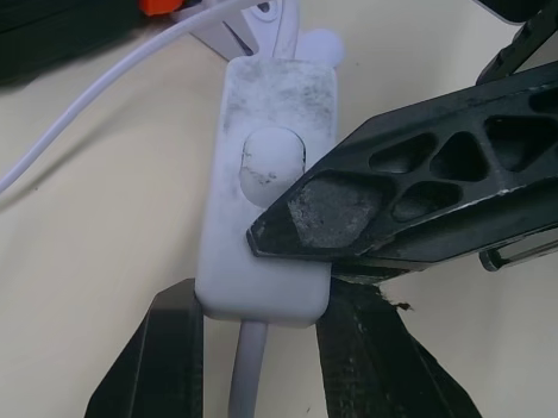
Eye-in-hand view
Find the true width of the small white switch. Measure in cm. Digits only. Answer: 1.5
